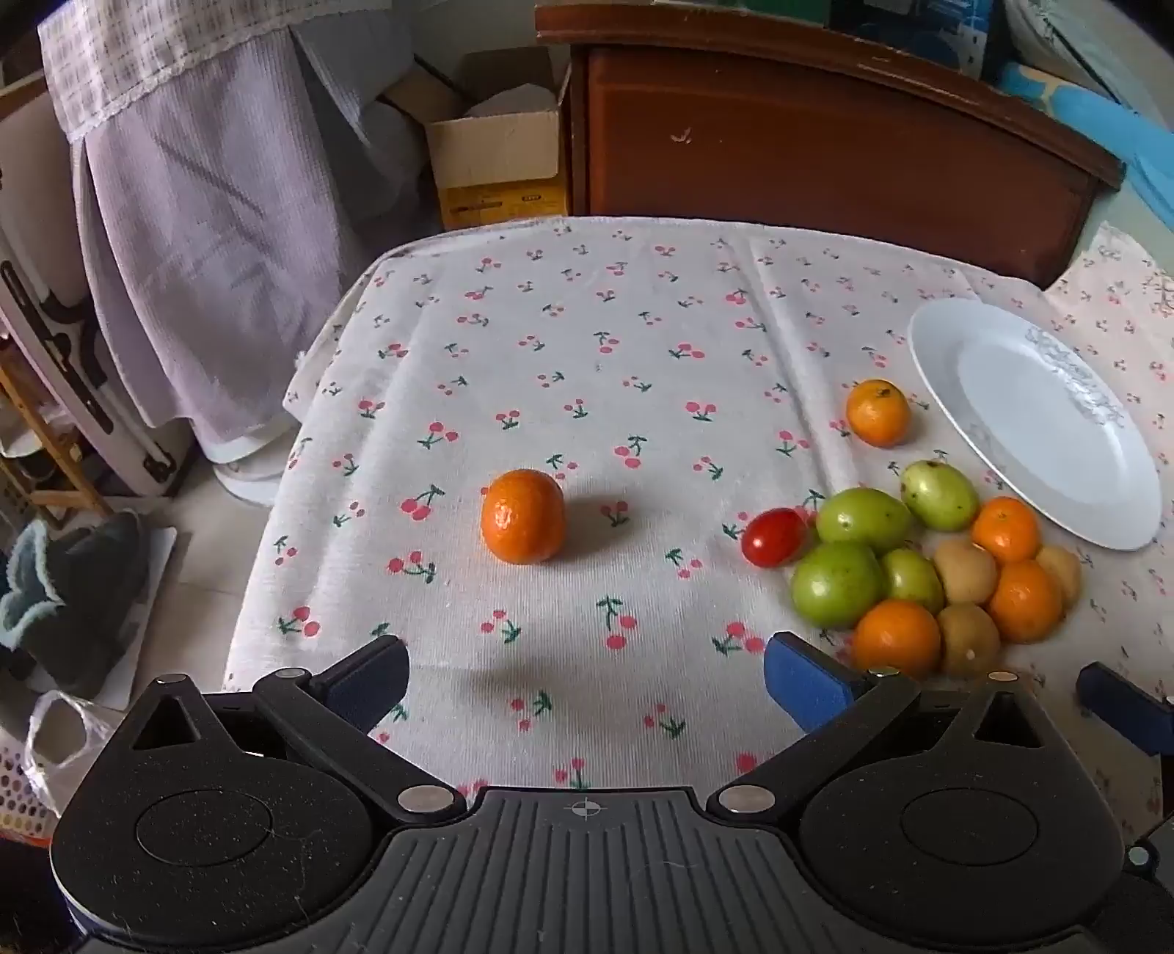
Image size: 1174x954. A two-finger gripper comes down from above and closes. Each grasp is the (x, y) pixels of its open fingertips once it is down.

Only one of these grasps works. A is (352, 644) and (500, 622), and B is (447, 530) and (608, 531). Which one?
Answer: B

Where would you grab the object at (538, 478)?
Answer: [[454, 544], [595, 522]]

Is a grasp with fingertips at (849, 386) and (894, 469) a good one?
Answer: Yes

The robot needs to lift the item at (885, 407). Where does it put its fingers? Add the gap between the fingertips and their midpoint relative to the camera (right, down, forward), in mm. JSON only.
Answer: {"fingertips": [[824, 397], [920, 453]], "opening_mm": 54, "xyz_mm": [134, -39, 230]}

